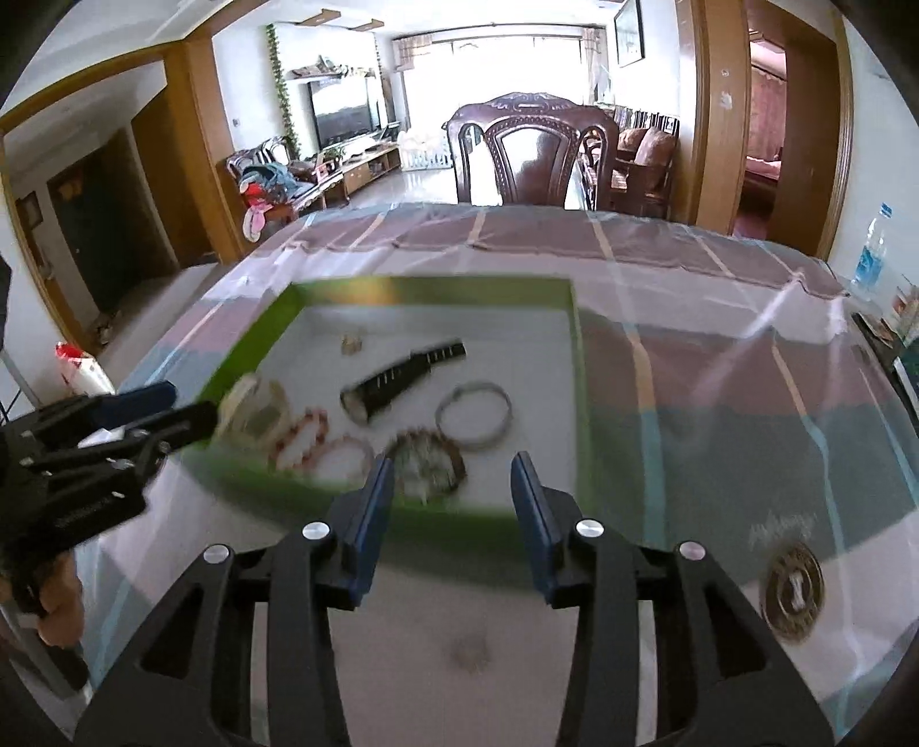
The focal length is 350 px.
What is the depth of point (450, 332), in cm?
32.3
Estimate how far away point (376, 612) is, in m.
0.176
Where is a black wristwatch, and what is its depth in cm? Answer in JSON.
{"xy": [397, 378], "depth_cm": 28.7}
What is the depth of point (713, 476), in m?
0.205
